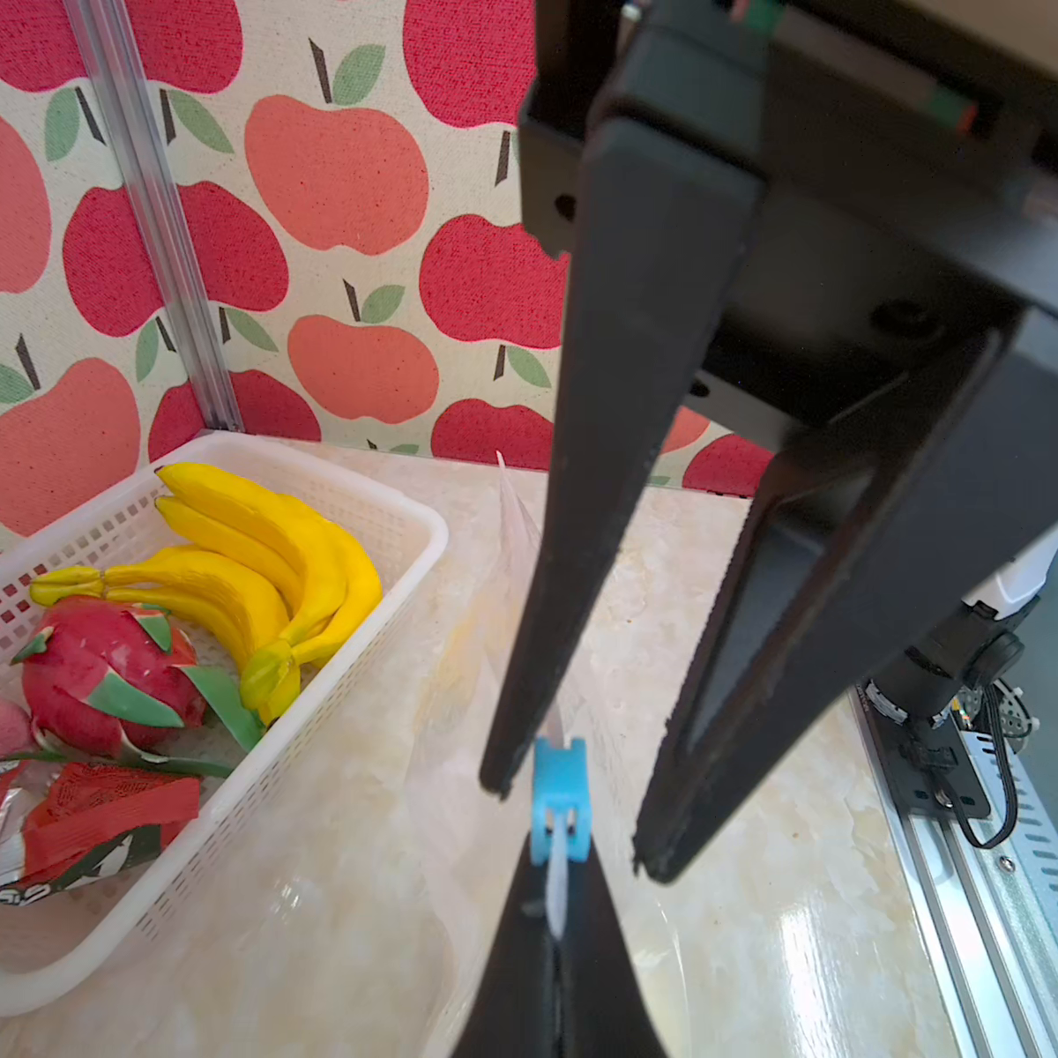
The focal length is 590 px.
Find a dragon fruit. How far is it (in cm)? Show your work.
Position in the image: (108, 689)
Edge pixels: (88, 597), (128, 744)
Apparent size = √((128 - 88)² + (744 - 597)²) = 152 px
Real size ≈ 10.0 cm
Depth = focal length × real size / apparent size = 590 × 10.0 / 152 = 38.8 cm
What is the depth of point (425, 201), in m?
0.613
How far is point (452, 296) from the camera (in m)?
0.670
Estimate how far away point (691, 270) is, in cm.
6.2
